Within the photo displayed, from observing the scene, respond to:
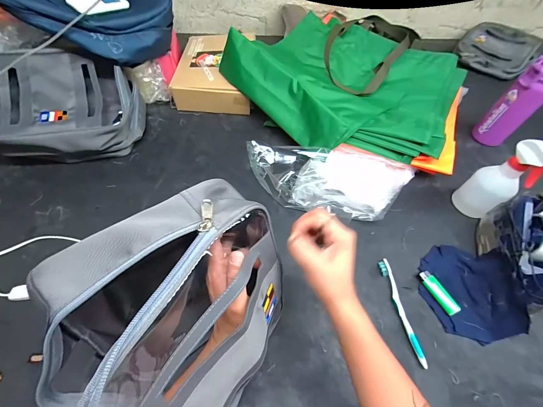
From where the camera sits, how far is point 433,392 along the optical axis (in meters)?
0.400

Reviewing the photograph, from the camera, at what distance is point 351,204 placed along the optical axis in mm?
575

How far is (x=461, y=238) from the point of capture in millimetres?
556

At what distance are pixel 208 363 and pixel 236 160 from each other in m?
0.491

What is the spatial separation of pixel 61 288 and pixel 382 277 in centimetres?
48.2

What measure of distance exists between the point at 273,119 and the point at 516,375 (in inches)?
26.30

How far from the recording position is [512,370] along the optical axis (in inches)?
16.53

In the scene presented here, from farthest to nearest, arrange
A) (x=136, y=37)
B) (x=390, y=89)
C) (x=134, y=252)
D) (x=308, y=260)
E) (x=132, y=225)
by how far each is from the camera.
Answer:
1. (x=390, y=89)
2. (x=136, y=37)
3. (x=308, y=260)
4. (x=132, y=225)
5. (x=134, y=252)

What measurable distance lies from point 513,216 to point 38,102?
38.20 inches

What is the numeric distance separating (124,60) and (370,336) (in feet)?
2.387

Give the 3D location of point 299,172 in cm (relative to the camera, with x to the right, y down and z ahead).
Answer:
(6.5, -7.2, 61.3)

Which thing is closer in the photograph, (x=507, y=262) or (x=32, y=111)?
(x=507, y=262)

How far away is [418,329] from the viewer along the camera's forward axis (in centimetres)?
45.3

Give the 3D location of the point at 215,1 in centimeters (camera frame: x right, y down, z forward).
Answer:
(-20.0, -72.3, 93.6)

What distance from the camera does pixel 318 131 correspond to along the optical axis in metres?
0.600

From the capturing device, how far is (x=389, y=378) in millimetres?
276

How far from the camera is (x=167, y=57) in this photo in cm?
70.6

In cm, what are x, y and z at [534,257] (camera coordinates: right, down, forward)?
(44.2, 9.0, 44.2)

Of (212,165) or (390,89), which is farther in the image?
(390,89)

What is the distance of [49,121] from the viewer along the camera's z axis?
0.530 m

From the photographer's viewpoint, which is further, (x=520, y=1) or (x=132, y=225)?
(x=520, y=1)

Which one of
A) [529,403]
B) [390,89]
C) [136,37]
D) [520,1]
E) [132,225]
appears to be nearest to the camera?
[132,225]

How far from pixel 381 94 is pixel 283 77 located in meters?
0.285
